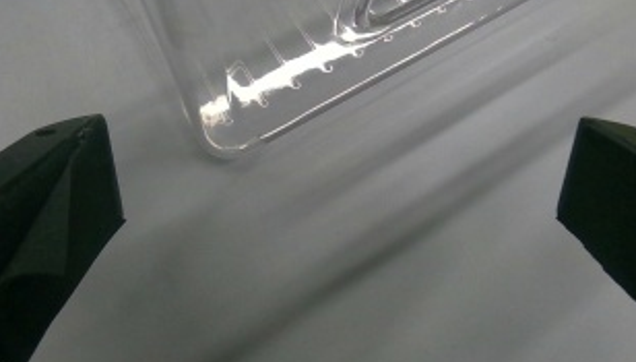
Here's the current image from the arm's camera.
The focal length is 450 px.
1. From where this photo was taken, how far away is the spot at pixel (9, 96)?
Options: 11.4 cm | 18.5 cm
11.4 cm
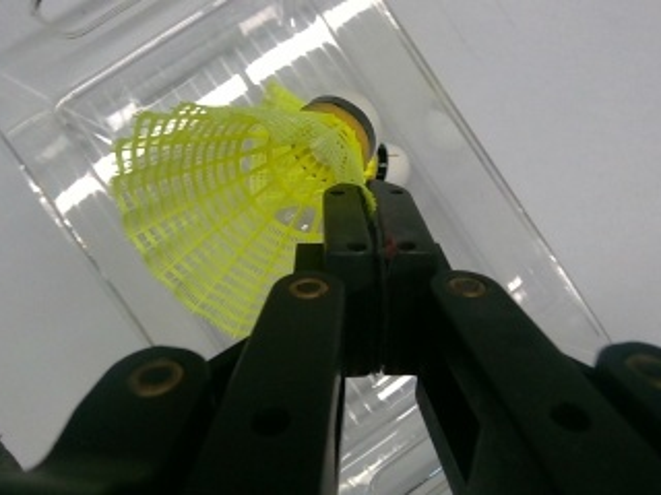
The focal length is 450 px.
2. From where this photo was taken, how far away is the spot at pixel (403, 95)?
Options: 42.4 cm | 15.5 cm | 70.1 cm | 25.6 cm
25.6 cm
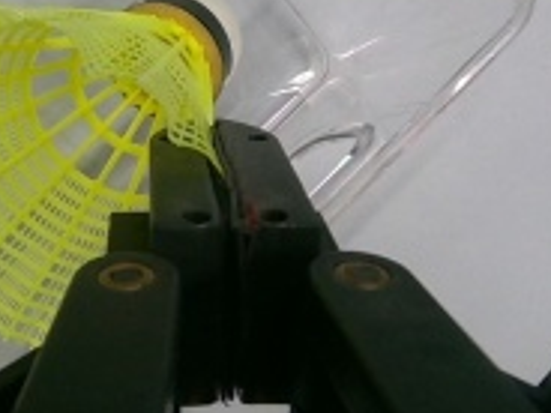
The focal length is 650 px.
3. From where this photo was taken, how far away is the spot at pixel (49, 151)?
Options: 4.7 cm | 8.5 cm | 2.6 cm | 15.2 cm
15.2 cm
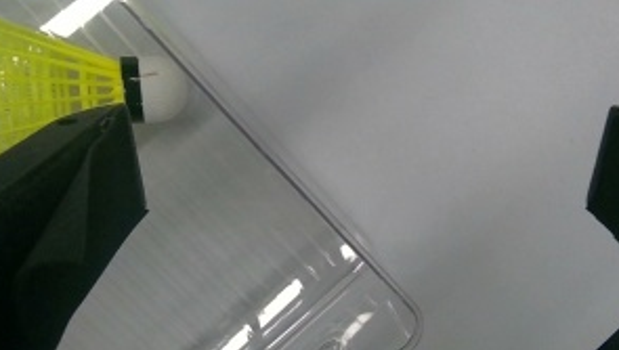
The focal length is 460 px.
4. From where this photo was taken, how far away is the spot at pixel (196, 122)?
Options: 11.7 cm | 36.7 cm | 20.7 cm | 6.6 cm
20.7 cm
